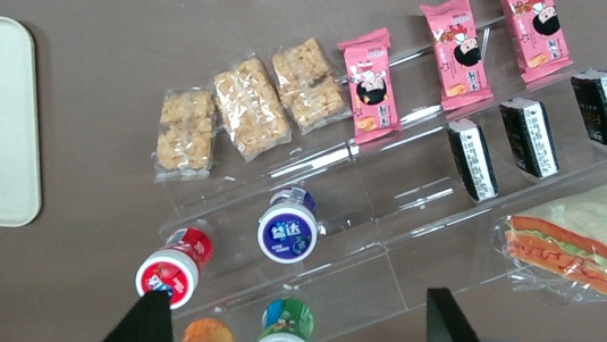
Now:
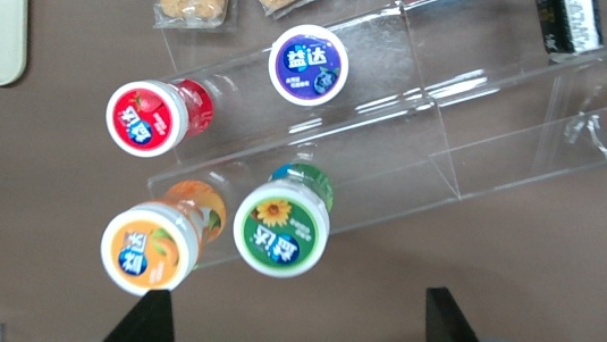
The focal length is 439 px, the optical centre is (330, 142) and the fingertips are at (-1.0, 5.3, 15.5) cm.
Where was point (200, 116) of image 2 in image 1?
[204, 260]
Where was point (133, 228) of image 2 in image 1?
out of view
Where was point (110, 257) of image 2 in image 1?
out of view
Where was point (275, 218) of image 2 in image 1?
out of view
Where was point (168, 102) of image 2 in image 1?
[184, 269]
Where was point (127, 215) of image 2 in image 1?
out of view
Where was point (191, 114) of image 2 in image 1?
[198, 266]
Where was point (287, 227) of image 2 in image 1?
out of view
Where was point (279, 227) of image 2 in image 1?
out of view
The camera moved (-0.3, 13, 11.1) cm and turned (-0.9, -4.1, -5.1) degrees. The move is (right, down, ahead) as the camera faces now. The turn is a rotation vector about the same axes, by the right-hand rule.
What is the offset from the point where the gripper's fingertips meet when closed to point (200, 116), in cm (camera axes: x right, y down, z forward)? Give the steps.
In image 1: (204, 260)
Lens distortion: small
Corrected for the turn = (204, 260) rotated by (0.9, 4.1, 5.1) degrees = (228, 241)
Shift in y = 241 - 116 = 125 px
Pixels from centre = 241 - 142 = 99 px
Depth = (focal length * move down - pixels from centre * move ahead) / shift = (439 * 13 - 99 * 11.1) / 125 = (5707 - 1098.9) / 125 = 4608.1 / 125 = 36.9 cm
Right of the camera = (x - centre x) * depth / focal length = (200 - 330) * 36.9 / 439 = -10.9 cm
Down from the camera = (y - centre y) * depth / focal length = (116 - 142) * 36.9 / 439 = -2.2 cm
From the fingertips = (right, down, depth) - fingertips = (-10.9, -2.2, 36.9) - (-1.0, 5.3, 15.5) = (-9.9, -7.5, 21.4) cm
Between the fingers? no
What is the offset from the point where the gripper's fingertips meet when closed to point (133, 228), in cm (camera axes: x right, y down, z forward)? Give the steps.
In image 1: out of view, so can't triangulate
Depth ≈ 25.8 cm
Right of the camera = (x - centre x) * depth / focal length = (133 - 330) * 25.8 / 439 = -11.6 cm
Down from the camera = (y - centre y) * depth / focal length = (228 - 142) * 25.8 / 439 = 5.1 cm
From the fingertips = (right, down, depth) - fingertips = (-11.6, 5.1, 25.8) - (-1.0, 5.3, 15.5) = (-10.6, -0.2, 10.3) cm
Between the fingers? no
